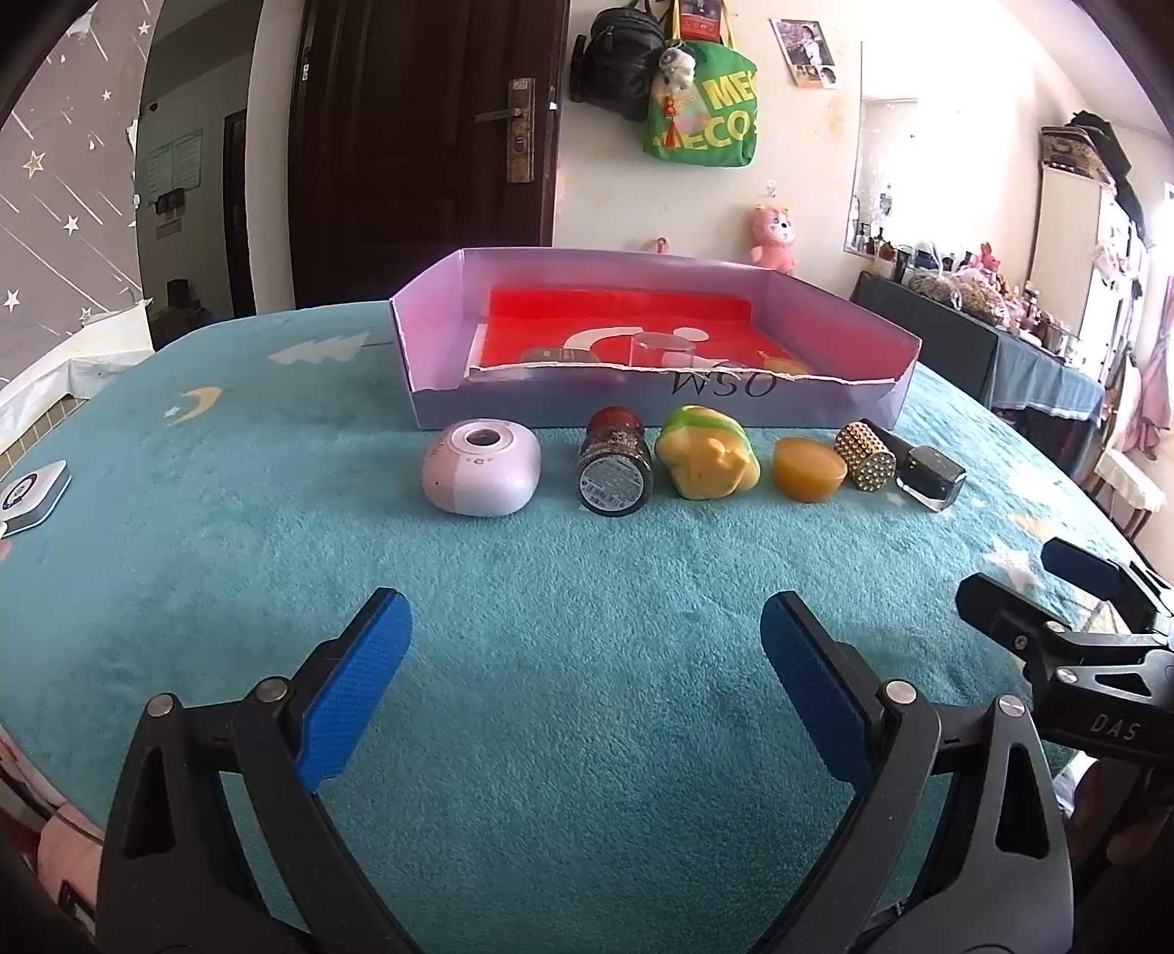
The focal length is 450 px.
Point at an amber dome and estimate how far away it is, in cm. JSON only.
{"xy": [809, 470], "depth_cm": 17.9}
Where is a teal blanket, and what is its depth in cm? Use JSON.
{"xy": [588, 558], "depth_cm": 15.2}
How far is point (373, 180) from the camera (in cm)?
88.0
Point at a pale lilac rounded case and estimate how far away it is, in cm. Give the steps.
Location: (481, 470)
Edges: (422, 468), (541, 468)
Span in pixels = 541 − 422 = 119 px
Physical span ≈ 4.5 cm
Distance from the camera = focal length × physical span / span in pixels = 450 × 4.5 / 119 = 17.0 cm
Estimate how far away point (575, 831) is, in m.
0.08
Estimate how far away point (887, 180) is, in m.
1.09
